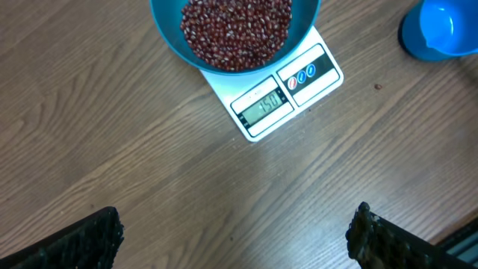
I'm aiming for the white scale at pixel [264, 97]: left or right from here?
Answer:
right
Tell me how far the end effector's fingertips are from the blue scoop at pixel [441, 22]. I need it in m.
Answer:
0.403 m
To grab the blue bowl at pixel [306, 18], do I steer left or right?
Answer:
right
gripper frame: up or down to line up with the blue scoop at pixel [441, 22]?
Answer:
up
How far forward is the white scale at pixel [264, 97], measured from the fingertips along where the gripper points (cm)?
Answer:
23.9 cm
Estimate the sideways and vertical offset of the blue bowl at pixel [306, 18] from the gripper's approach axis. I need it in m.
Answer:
right 0.070 m, up 0.071 m
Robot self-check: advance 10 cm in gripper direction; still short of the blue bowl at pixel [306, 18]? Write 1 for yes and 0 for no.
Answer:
1
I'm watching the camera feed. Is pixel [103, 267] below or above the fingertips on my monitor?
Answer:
below
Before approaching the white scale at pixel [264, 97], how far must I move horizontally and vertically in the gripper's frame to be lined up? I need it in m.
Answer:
right 0.033 m, down 0.024 m
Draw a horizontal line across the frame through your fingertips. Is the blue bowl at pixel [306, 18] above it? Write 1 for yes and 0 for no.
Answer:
1
